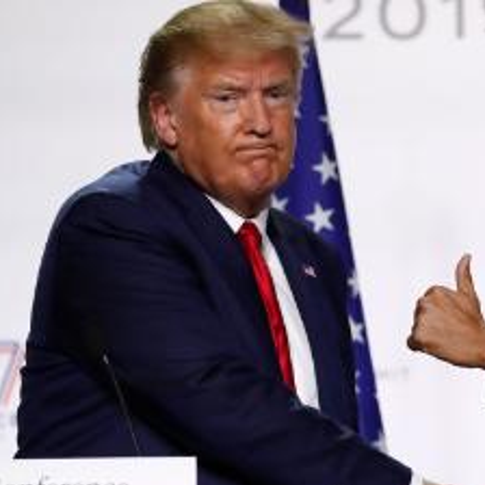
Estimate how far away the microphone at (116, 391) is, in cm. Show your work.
Edge pixels: (90, 326), (141, 455)
Physical span across the view ≈ 23.5 cm
Span in pixels = √((141 − 90)² + (455 − 326)²) = 139 px
Focal length ≈ 3410 px
Distance = focal length × physical span / span in pixels = 3410 × 23.5 / 139 = 576.5 cm
